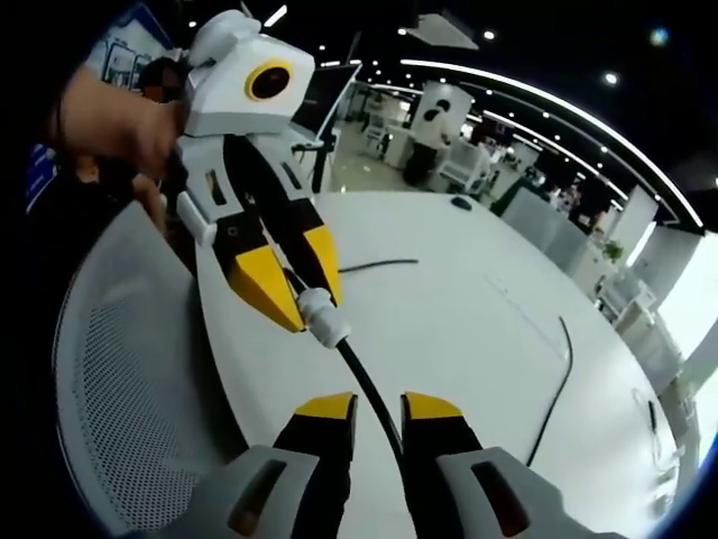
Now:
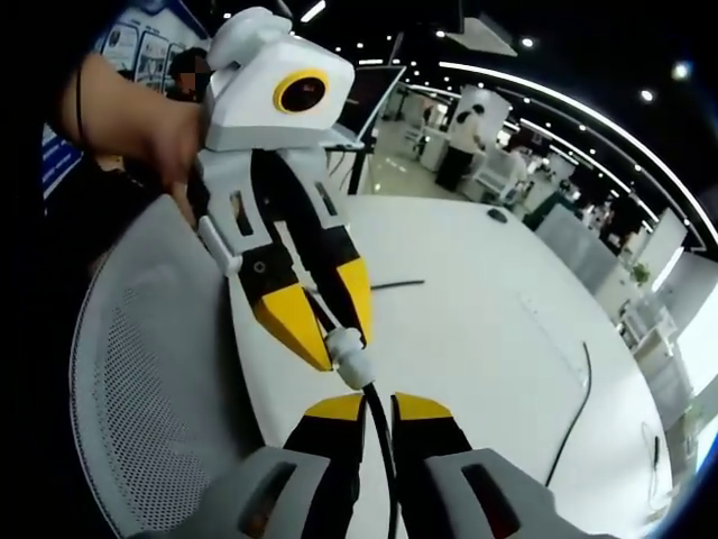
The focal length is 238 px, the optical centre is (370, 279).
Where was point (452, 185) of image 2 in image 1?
[417, 181]
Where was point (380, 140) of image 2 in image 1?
[342, 141]
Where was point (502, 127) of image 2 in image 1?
[465, 120]
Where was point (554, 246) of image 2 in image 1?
[522, 230]
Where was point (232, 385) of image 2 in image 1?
[210, 386]
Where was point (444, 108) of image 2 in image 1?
[407, 105]
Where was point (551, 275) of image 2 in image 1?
[520, 256]
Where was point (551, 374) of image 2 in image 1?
[530, 349]
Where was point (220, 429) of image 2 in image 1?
[202, 431]
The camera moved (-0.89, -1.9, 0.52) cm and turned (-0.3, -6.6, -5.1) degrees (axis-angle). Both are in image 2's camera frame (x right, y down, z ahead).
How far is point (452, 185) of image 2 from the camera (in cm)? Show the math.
Match in image 1: (417, 181)
Lens distortion: too large to triangulate
Depth ≈ 330.3 cm
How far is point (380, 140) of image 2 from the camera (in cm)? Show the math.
Match in image 1: (342, 141)
Lens distortion: too large to triangulate
Depth ≈ 435.1 cm
